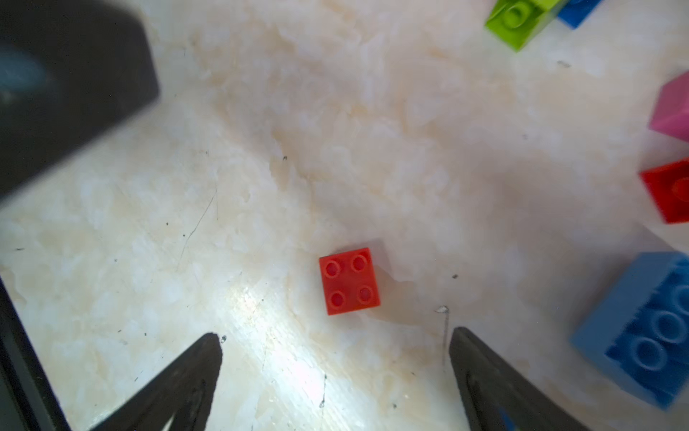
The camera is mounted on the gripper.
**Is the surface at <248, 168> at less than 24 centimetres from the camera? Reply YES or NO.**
YES

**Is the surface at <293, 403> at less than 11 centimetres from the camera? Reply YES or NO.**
NO

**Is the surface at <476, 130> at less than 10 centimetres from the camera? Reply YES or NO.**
NO

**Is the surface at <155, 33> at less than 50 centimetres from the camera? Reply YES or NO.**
YES

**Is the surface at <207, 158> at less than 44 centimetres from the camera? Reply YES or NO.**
YES

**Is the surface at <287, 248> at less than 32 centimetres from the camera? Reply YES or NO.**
YES

